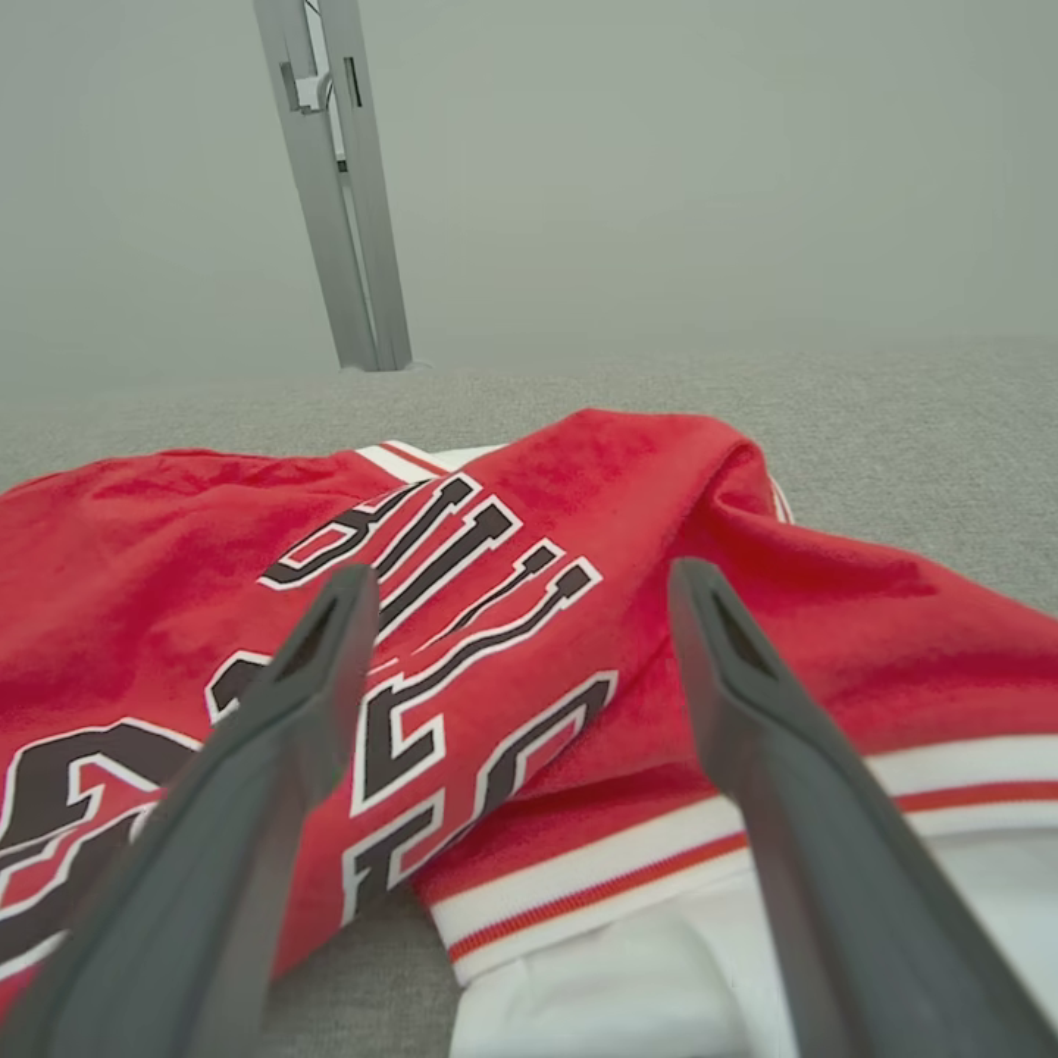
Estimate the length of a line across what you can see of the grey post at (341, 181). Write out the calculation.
True span ≈ 7.7 cm
Endpoints: (297, 191), (382, 173)
Apparent span = √((382 - 297)² + (191 - 173)²) = 87 px
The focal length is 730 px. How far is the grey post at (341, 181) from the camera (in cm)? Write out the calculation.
Distance from the camera = focal length · true span / apparent span = 730 · 7.7 / 87 = 64.6 cm
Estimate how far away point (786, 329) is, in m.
0.699
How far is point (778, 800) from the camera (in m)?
0.070
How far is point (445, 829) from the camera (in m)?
0.148
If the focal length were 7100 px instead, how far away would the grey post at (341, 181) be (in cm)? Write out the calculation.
Distance from the camera = focal length · true span / apparent span = 7100 · 7.7 / 87 = 628.4 cm
